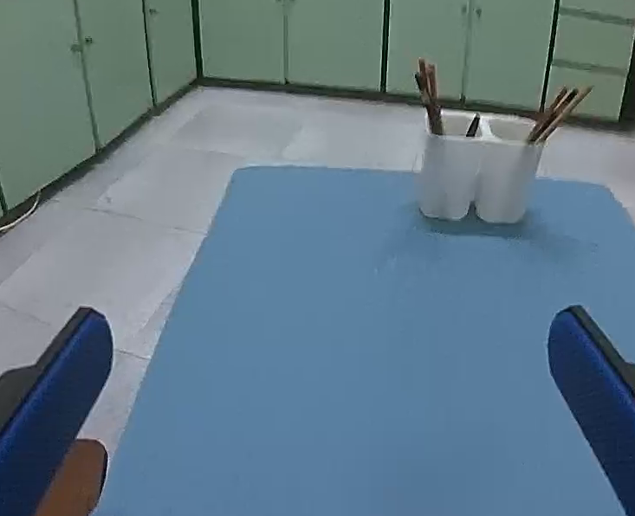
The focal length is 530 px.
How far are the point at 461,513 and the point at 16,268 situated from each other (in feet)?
4.658

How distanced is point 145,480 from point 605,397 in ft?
1.274

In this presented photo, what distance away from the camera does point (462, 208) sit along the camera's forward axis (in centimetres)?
68.2

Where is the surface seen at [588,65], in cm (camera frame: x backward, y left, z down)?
(-199.2, -118.8, -80.1)

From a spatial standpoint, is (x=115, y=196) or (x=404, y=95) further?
(x=404, y=95)

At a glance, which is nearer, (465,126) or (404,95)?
(465,126)

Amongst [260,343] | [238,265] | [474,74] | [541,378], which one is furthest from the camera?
[474,74]

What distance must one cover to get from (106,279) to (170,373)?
981 millimetres

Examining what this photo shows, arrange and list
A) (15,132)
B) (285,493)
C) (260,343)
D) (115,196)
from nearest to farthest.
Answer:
(285,493)
(260,343)
(15,132)
(115,196)

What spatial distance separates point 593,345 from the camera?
0.102 m

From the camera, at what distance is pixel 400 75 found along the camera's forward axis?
228.5 cm

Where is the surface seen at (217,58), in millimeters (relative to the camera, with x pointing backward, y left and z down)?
(-2485, 504, -981)

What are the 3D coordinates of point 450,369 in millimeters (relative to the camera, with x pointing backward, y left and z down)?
(-488, -124, 108)

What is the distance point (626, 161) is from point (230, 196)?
6.086 ft

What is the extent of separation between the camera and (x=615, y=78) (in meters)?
1.987

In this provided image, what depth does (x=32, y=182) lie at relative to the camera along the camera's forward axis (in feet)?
5.224

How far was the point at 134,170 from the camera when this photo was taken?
186.1 cm

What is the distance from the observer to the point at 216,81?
8.406ft

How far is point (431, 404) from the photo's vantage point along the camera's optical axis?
1.501ft

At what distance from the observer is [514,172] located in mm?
632

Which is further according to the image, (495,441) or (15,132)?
(15,132)

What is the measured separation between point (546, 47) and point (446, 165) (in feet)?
5.835

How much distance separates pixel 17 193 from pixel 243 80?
1350 millimetres
